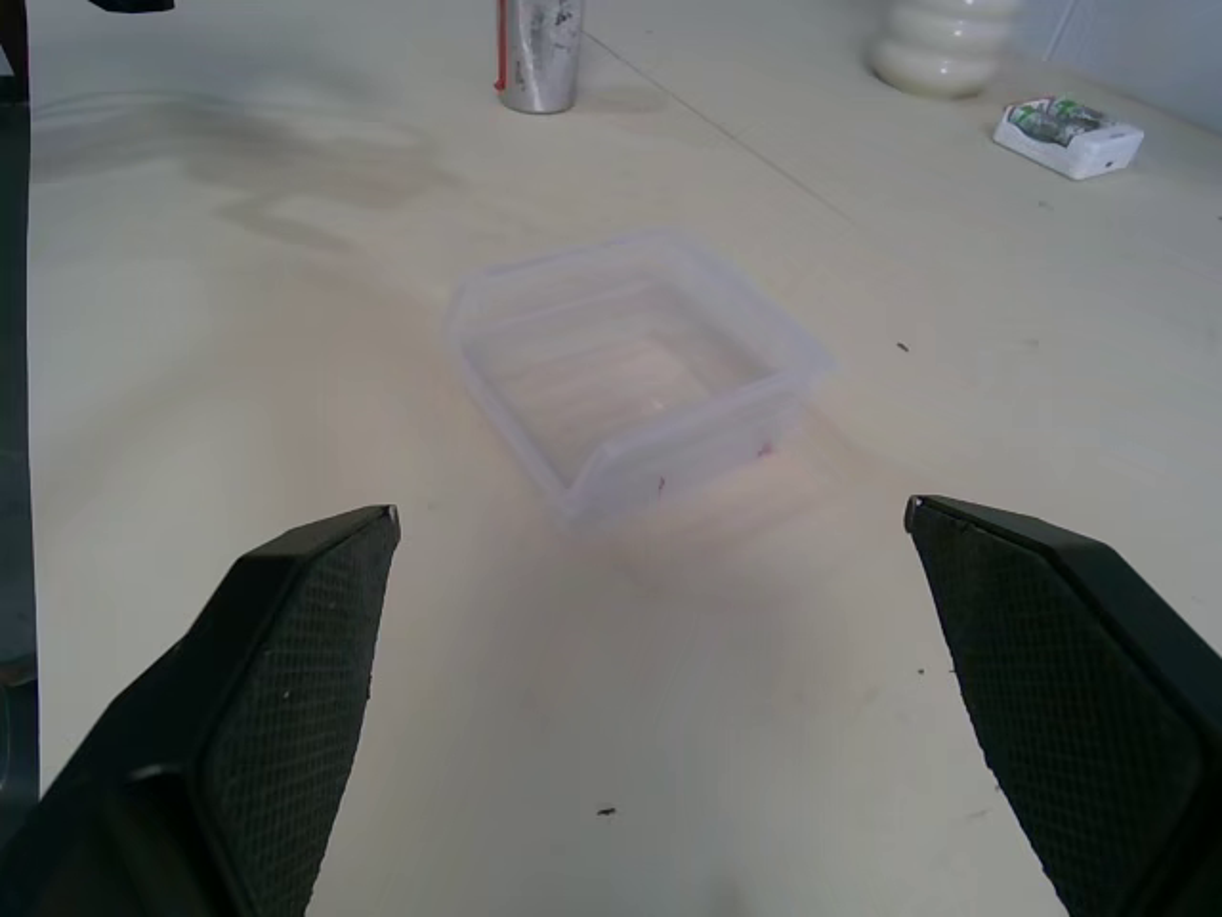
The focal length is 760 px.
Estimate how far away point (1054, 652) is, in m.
0.072
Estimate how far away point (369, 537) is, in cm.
9.4
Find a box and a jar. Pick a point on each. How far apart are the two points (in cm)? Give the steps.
Box: pixel (640, 373), depth ≈ 31.4 cm
Jar: pixel (940, 46), depth ≈ 55.4 cm
Gap across the image ≈ 35.7 cm
Depth gap = 55.4 − 31.4 = 24.0 cm
Total distance = √(gap across the image² + depth gap²) = √(35.7² + 24.0²) = 43.0 cm
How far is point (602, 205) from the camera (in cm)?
41.0
